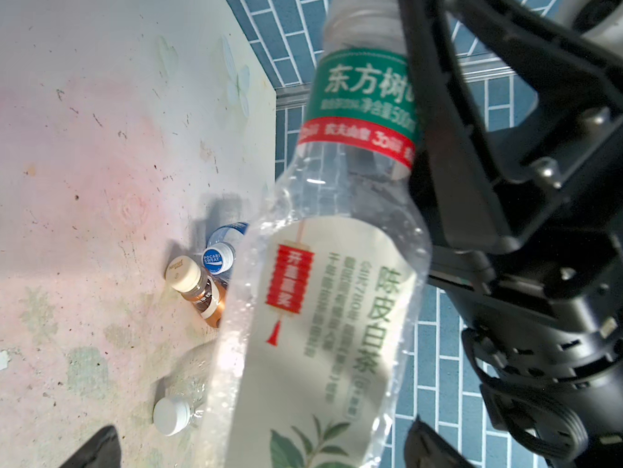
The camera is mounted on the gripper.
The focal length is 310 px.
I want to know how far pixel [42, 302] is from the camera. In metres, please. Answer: Around 0.171 m.
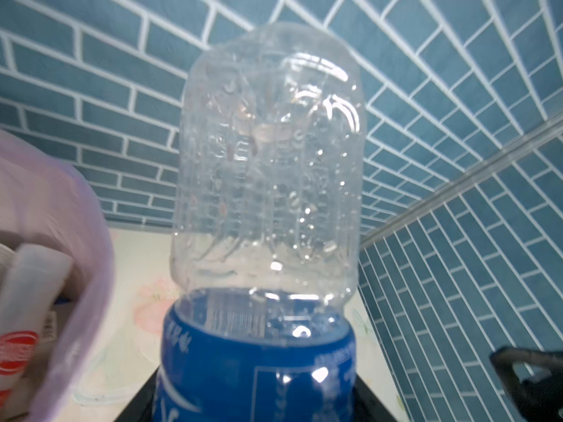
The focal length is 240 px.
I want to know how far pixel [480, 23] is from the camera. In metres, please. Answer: Around 0.389 m.
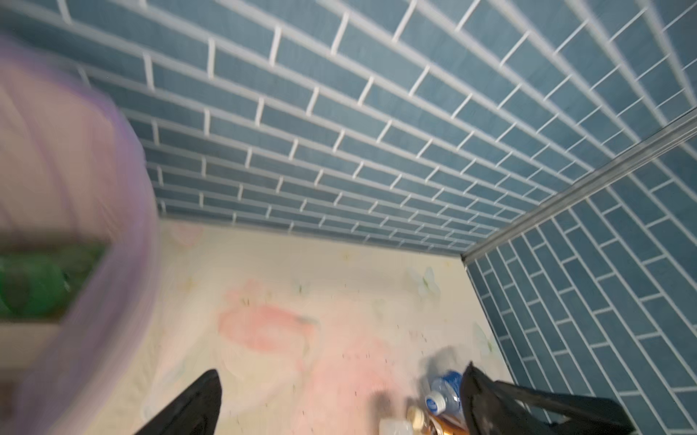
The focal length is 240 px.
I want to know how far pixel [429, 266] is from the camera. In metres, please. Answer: Around 0.732 m.
